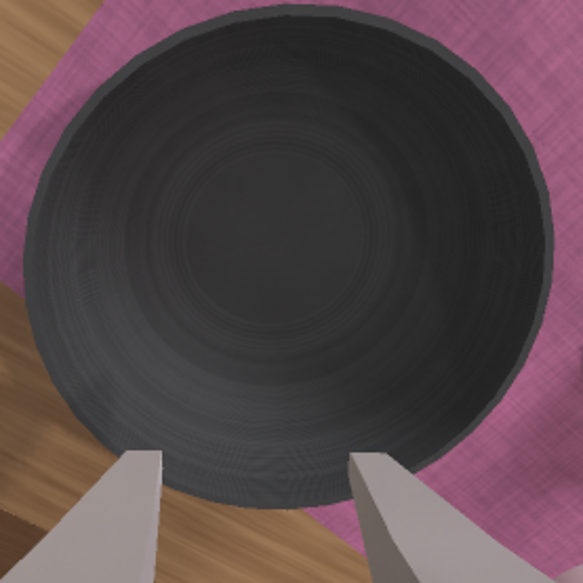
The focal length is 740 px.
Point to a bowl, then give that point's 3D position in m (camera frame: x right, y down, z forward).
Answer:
(289, 253), at (-0.001, -0.015, 0.304)

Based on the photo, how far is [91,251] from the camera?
270 mm

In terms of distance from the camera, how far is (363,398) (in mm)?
303

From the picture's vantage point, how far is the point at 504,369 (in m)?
0.267

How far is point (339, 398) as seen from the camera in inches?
12.04

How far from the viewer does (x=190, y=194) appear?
0.291m

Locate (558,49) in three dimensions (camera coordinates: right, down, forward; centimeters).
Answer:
(9.7, -8.8, 29.2)

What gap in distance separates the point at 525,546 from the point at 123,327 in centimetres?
22.8

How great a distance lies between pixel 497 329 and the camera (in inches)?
10.81

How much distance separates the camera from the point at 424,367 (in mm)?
296

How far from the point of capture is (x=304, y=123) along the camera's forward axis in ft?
0.932

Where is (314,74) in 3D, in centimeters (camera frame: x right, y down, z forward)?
(0.7, -7.4, 26.3)
